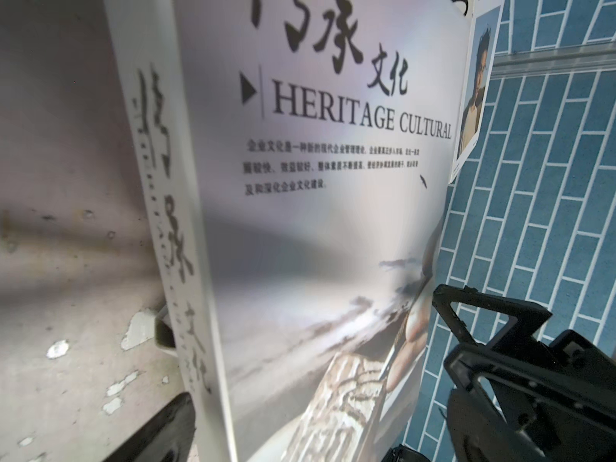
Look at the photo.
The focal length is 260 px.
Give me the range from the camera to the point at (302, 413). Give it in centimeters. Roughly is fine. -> 11 cm
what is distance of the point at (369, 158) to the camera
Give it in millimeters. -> 99 mm
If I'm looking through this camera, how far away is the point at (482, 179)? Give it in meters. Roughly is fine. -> 0.63 m
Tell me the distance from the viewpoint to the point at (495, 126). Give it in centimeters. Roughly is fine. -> 62 cm
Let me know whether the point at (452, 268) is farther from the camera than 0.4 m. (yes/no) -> yes
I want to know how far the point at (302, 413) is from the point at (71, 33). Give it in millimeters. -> 161 mm
